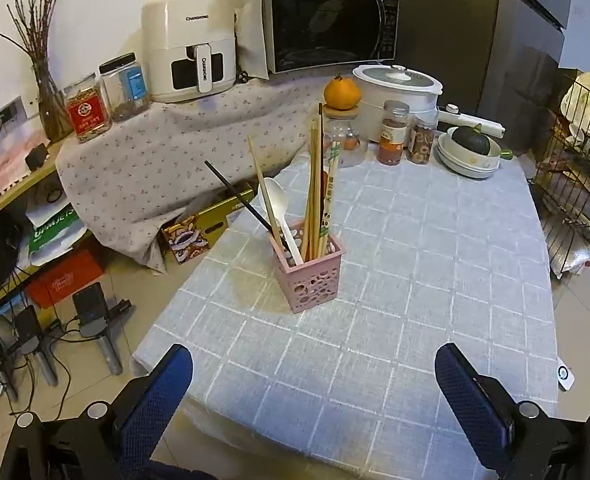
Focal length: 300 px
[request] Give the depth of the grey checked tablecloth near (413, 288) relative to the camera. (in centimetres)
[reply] About 43.2cm.
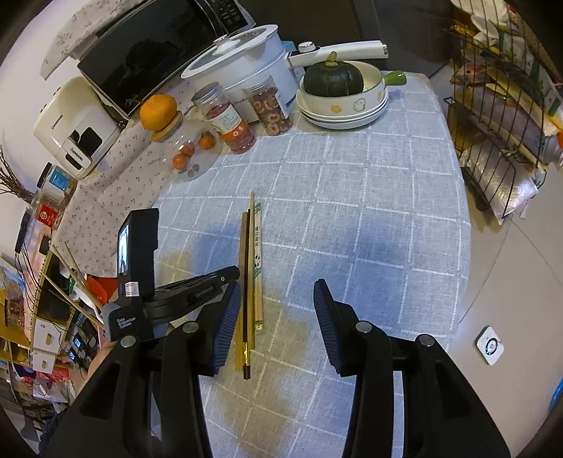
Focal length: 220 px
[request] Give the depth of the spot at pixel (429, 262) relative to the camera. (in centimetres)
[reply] About 20.9cm.
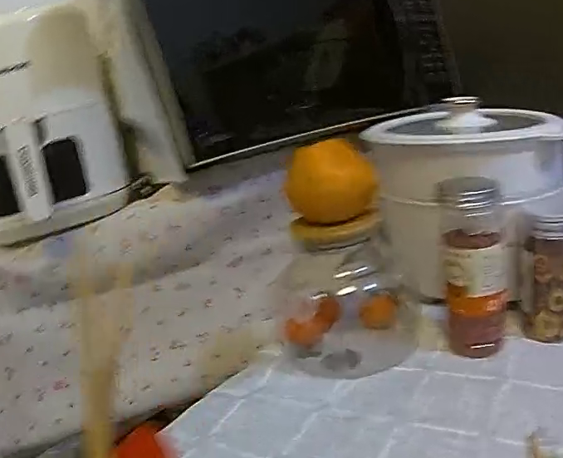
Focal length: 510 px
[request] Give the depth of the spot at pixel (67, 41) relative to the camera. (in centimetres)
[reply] About 57.9cm.
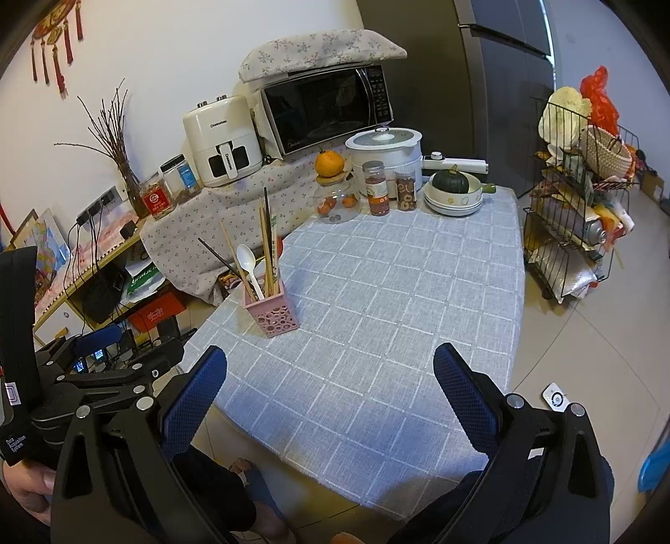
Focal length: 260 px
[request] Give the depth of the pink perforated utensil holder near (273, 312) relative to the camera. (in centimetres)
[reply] About 44.5cm.
